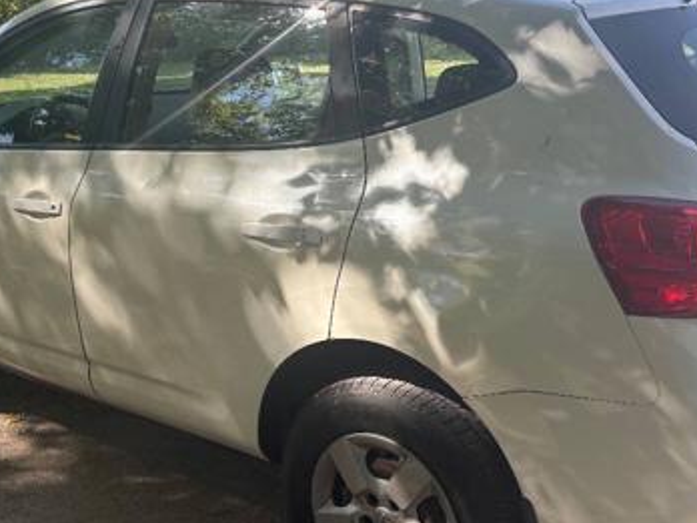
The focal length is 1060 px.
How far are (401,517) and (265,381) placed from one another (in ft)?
1.83

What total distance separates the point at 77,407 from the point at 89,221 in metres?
1.44

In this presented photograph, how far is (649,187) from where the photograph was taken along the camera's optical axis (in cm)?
238

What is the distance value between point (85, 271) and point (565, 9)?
1700mm

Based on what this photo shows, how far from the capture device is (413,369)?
2693mm

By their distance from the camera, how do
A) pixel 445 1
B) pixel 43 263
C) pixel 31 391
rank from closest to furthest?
pixel 445 1 → pixel 43 263 → pixel 31 391

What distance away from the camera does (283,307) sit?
9.51 ft

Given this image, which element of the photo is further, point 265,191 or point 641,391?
point 265,191

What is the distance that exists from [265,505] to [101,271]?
1.03 m

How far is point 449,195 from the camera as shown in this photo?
2.61m

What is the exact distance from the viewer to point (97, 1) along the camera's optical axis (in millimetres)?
3620

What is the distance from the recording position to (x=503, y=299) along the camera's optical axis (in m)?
2.48

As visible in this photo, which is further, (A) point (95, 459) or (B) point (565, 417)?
(A) point (95, 459)

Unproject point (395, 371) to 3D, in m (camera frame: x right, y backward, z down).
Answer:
(0.12, -2.73, 0.28)

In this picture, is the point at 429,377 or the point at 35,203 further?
the point at 35,203

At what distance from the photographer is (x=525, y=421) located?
2484mm

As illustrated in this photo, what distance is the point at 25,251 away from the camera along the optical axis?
11.8ft

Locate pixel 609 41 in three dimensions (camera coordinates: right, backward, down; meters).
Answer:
(0.63, -2.61, -0.53)

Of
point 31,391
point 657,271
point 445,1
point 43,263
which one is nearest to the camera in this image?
point 657,271

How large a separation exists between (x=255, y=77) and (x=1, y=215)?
3.72 feet

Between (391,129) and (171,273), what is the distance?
84 centimetres

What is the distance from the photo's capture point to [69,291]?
3483 millimetres

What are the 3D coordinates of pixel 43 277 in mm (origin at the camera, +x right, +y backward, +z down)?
(-1027, -3557, 54)
